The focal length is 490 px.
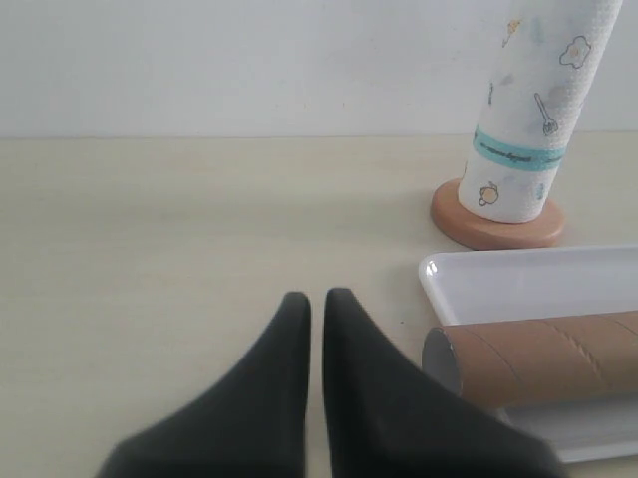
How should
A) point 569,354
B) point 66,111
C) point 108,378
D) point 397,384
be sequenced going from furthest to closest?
point 66,111, point 108,378, point 569,354, point 397,384

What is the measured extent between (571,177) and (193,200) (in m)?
0.45

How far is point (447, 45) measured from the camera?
0.64 meters

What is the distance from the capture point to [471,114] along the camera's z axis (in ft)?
2.29

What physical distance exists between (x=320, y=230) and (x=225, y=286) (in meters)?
0.12

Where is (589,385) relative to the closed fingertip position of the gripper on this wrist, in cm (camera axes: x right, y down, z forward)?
(16.5, 7.2, 18.4)

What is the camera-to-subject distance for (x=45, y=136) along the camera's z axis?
63.6cm

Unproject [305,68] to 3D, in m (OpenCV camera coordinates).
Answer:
(-0.015, -0.190, 0.629)

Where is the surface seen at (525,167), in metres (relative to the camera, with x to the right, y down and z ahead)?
(0.185, -0.044, 0.438)

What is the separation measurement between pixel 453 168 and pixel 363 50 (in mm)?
189

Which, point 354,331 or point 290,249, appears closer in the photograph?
point 354,331

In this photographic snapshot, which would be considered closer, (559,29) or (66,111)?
(559,29)

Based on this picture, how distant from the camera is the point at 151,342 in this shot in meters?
0.35

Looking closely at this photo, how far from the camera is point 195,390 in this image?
0.32 meters

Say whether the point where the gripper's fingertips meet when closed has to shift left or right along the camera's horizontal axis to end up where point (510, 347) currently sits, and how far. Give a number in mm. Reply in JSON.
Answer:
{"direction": "right", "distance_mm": 113}

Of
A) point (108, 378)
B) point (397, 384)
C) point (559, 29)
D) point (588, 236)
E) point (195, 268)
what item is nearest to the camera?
point (397, 384)

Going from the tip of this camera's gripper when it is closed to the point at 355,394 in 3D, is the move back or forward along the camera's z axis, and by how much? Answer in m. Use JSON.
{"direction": "back", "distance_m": 0.048}

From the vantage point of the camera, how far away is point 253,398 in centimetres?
6.9

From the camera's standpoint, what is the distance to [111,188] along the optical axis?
1.773ft

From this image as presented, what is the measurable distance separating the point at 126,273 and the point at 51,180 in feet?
0.67

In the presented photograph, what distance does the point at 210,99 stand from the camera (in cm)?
63.6

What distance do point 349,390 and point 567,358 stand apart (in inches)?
10.68

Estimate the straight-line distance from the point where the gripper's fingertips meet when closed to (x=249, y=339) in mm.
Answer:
254

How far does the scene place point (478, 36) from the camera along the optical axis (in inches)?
25.10

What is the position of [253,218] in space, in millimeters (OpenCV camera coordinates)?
(-65, 2, 502)

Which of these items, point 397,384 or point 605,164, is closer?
point 397,384

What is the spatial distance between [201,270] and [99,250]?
99 mm
